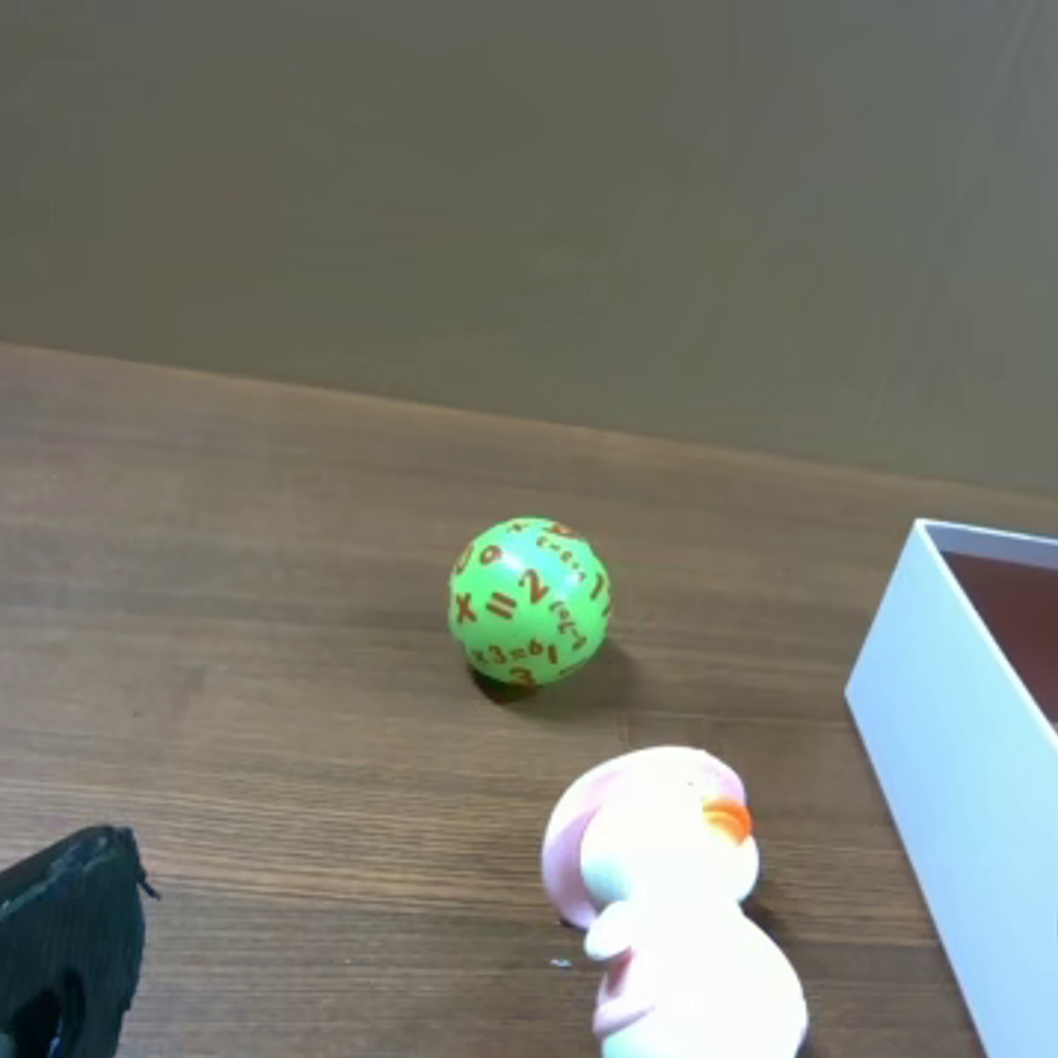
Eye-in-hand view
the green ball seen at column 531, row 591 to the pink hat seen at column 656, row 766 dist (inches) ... 3.5
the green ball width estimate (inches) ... 2.3
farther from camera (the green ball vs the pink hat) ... green ball
